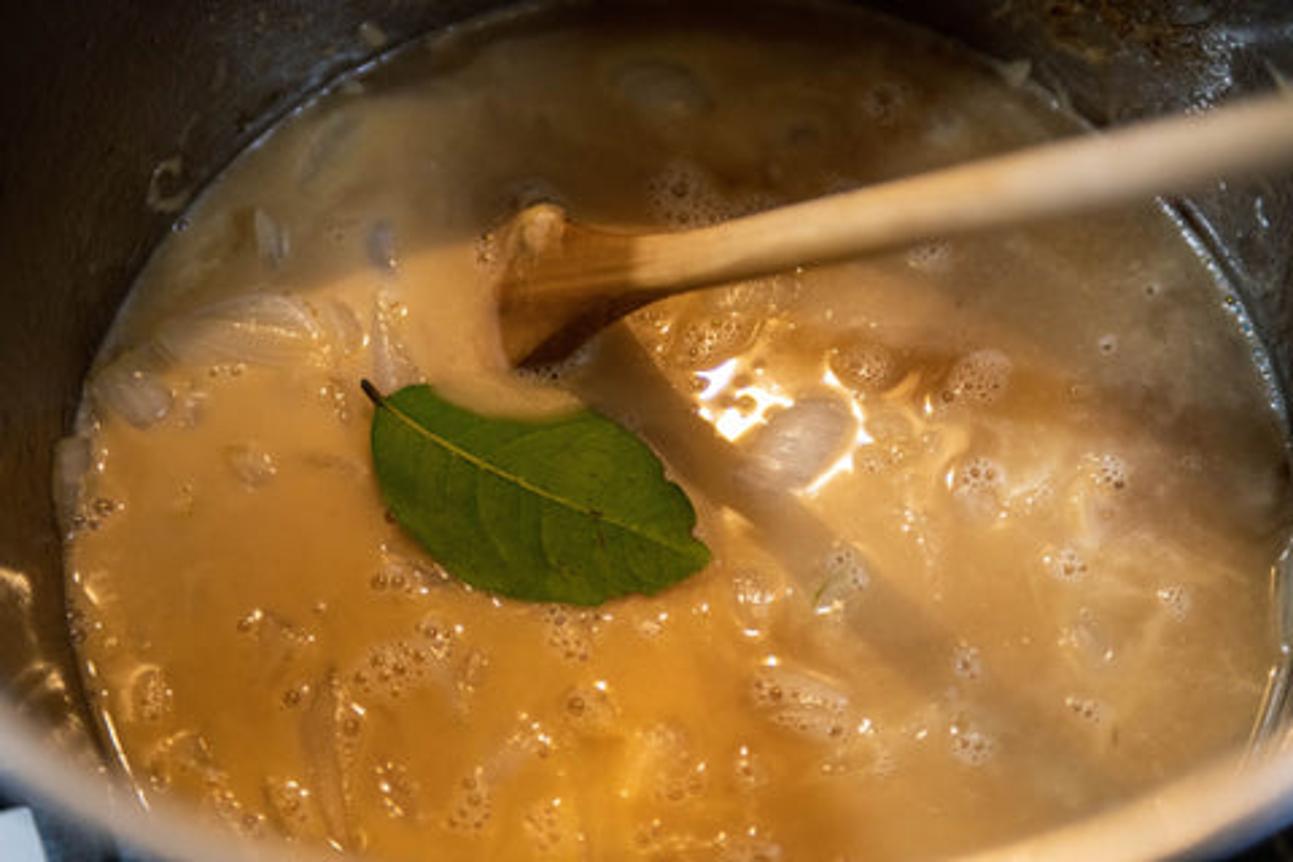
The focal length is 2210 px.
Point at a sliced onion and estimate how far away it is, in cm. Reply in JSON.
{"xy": [246, 332], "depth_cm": 46.0}
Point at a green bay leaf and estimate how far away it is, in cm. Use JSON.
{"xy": [532, 499], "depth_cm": 42.7}
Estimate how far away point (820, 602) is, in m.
0.44
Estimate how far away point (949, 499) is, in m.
0.45
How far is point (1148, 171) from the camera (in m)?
0.38
